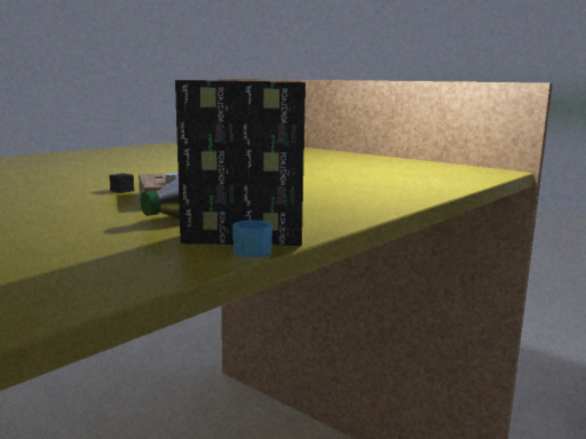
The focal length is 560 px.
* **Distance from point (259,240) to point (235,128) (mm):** 122 millimetres
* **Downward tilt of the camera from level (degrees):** 14 degrees
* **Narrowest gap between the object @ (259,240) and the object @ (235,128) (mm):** 5 millimetres
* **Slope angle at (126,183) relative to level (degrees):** 90 degrees
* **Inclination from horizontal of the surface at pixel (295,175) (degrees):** 90 degrees
